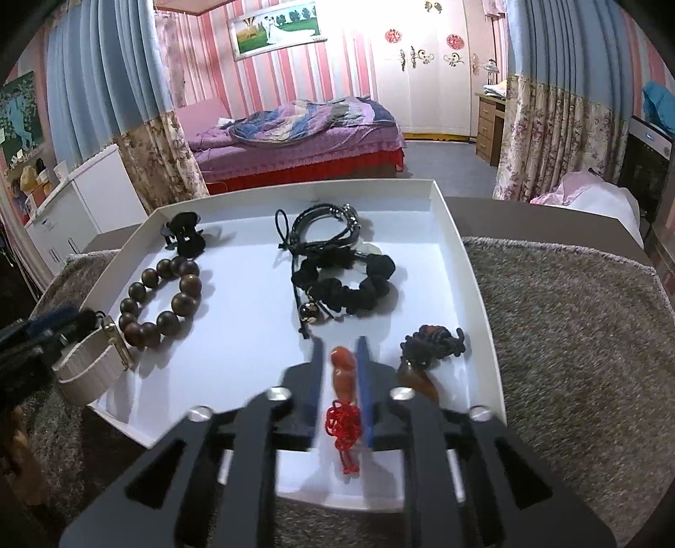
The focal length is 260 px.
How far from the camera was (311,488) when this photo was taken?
0.309 feet

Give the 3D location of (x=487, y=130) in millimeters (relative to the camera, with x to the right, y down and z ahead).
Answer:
(1563, -1529, 2055)

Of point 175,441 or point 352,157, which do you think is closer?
point 175,441

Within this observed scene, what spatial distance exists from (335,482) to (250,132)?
226.5 centimetres

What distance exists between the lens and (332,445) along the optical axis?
111mm

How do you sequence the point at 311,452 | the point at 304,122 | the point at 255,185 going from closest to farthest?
the point at 311,452 < the point at 304,122 < the point at 255,185

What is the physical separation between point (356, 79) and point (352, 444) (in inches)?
153.87

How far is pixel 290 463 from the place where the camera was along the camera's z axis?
0.105 m

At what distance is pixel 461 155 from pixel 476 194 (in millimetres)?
1002

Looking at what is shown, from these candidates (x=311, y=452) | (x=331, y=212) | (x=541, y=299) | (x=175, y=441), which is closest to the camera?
(x=175, y=441)

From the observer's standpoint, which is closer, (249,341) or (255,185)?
(249,341)

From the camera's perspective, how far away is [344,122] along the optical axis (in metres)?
1.722

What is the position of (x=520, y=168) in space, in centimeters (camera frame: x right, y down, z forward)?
(100.1, -59.5, 106.8)

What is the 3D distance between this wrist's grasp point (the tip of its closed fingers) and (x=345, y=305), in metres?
0.035

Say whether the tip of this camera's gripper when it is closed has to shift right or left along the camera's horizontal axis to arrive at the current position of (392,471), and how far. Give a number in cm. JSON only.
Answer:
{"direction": "right", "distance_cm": 2.5}

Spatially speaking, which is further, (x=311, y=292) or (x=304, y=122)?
(x=304, y=122)

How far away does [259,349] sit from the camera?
0.513 feet

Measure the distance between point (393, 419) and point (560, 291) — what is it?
0.616ft

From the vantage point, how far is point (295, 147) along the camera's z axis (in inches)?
69.67

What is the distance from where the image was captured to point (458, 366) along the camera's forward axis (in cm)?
13.1

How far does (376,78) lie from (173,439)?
3.484m

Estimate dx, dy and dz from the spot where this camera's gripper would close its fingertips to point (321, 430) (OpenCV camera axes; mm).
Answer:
(-9, 42, -12)

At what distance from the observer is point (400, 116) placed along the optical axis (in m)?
2.761

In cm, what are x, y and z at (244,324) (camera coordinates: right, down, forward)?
(-6.6, 3.3, 17.2)

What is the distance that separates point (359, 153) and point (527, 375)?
1.943m

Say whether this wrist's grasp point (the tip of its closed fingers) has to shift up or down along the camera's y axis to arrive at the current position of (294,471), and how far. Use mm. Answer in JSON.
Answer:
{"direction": "down", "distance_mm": 60}

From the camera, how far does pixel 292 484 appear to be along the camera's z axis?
0.316 ft
